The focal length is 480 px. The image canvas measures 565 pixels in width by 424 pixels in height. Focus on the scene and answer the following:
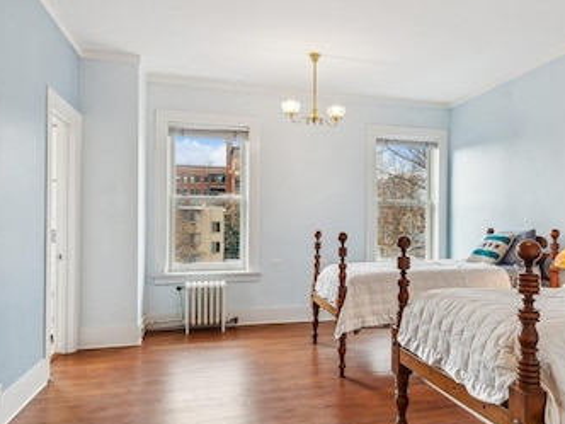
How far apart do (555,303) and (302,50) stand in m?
3.23

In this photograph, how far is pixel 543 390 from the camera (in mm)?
1585

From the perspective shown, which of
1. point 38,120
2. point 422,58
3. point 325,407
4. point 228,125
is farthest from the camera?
point 228,125

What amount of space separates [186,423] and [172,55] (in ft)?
11.2

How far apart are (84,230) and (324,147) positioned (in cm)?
283

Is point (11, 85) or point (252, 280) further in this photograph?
point (252, 280)

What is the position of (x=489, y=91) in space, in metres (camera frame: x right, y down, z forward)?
(2.45, -1.42, 5.39)

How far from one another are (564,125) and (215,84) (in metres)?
3.75

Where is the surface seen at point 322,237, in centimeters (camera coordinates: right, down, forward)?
(53, 32, 592)

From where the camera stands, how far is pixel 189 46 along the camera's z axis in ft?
15.1

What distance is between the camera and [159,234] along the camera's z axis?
563 centimetres

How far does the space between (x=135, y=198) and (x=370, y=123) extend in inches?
117

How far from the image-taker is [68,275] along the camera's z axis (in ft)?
15.3

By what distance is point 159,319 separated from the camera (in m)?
5.54

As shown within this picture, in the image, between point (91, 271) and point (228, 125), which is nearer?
point (91, 271)

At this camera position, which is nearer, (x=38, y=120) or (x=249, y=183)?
(x=38, y=120)

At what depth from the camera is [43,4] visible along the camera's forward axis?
3806 millimetres

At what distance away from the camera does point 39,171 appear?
370cm

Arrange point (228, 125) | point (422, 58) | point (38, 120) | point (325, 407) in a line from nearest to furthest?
1. point (325, 407)
2. point (38, 120)
3. point (422, 58)
4. point (228, 125)

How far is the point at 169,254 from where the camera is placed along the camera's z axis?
5.67m

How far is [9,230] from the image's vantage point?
3.19 metres

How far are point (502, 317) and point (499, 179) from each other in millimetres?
3715

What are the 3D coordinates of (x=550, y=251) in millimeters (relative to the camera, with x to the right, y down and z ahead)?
(2518, 366, 4170)
